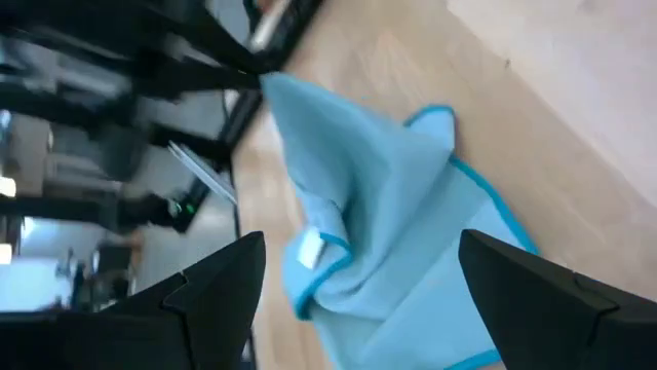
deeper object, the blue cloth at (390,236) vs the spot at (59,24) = The blue cloth at (390,236).
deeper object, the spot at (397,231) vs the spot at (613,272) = The spot at (397,231).
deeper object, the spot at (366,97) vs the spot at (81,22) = The spot at (366,97).
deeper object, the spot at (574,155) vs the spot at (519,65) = The spot at (519,65).
